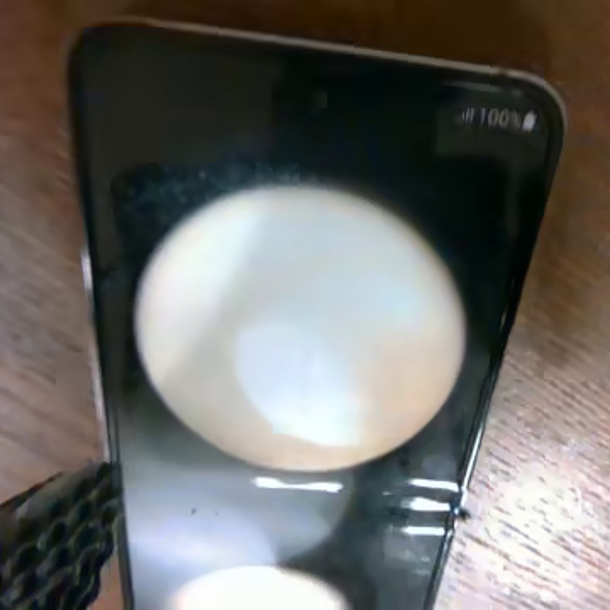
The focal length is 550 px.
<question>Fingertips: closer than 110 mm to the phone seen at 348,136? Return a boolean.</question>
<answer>true</answer>
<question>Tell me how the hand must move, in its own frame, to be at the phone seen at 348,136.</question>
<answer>left: 4 mm, up: 59 mm, forward: 12 mm</answer>
